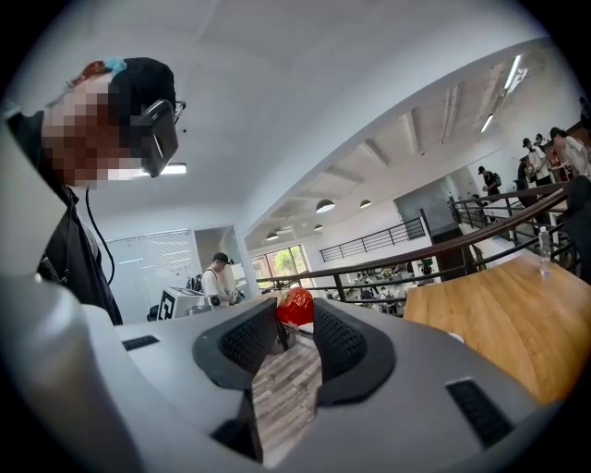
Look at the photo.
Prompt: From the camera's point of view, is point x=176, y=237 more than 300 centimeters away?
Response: no

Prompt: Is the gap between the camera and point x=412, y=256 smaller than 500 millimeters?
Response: no

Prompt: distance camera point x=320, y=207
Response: The depth is 286.6 centimeters.

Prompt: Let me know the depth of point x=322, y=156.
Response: It's about 112.1 centimeters away.

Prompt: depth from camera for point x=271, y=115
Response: Roughly 151.7 centimeters.

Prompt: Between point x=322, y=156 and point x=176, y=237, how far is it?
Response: That's roughly 241.2 centimeters.

